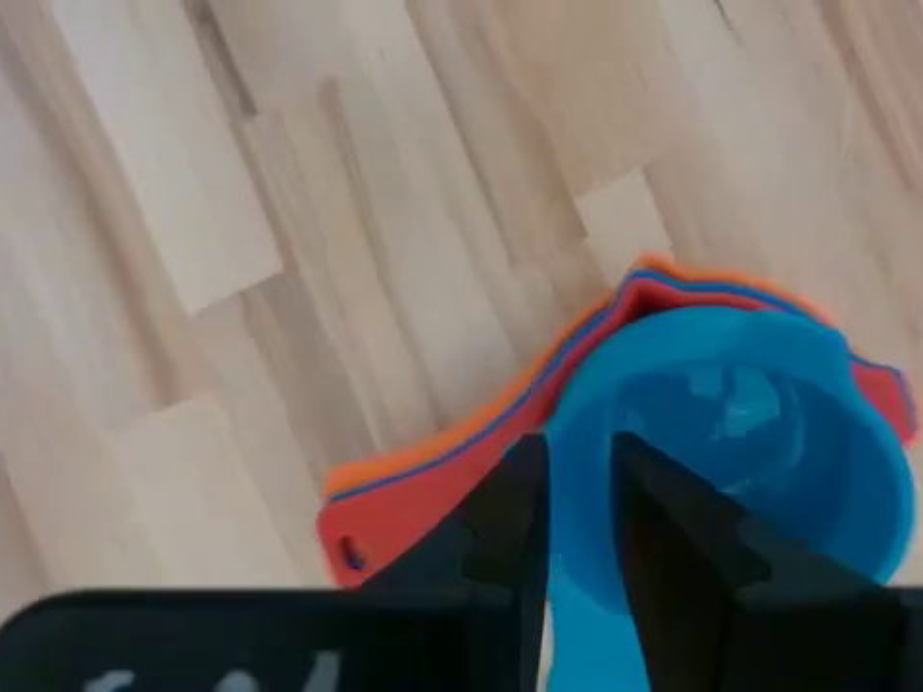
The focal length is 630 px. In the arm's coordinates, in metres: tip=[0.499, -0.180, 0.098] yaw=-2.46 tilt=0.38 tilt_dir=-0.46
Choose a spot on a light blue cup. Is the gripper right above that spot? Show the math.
Light blue cup: pixel (720, 381)
Going straight down, the gripper lands at: (590, 439)
Gap right in the image ~ 0.027 m
Gap up in the image ~ 0.011 m
Image right, in the arm's axes = (cos(yaw), sin(yaw)) = (cos(-2.46), sin(-2.46)) = (-0.777, -0.630)
Image up, in the arm's axes = (-sin(yaw), cos(yaw)) = (0.630, -0.777)
Move = gap right * image right + gap up * image up = 0.027 * (-0.777, -0.630) + 0.011 * (0.630, -0.777) = (-0.014, -0.026) m
Goal = tip + move = (0.499, -0.180) + (-0.014, -0.026) = (0.485, -0.206) m
Distance to move = sqrt((-0.014)**2 + (-0.026)**2) = 0.030 m
Lined up (within 0.02 m)? 0.030 >= 0.02, so no
